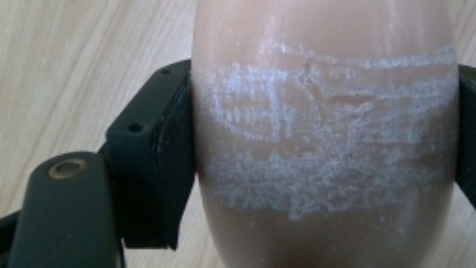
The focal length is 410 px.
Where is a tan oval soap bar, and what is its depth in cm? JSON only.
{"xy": [325, 72], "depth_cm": 6.7}
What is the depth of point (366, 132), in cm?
6.9
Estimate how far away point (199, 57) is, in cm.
7.5
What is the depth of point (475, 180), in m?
0.08
